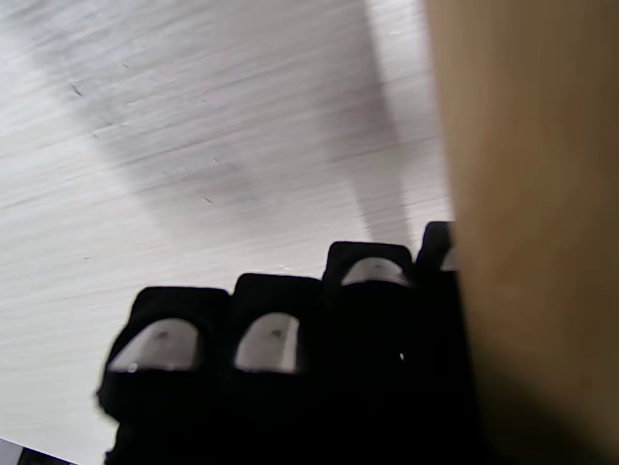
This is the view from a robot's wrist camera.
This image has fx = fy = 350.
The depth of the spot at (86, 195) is 14.4 centimeters.
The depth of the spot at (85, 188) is 14.1 centimeters.
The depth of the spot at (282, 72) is 11.9 centimeters.
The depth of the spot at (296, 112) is 13.1 centimeters.
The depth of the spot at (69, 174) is 13.6 centimeters.
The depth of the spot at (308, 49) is 11.5 centimeters.
